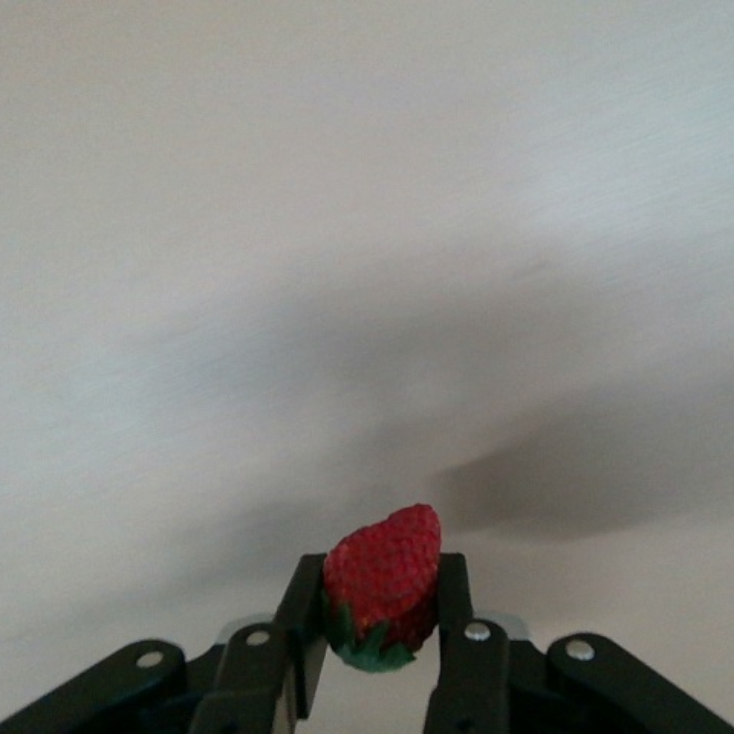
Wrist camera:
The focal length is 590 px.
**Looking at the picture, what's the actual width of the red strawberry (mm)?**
26 millimeters, roughly.

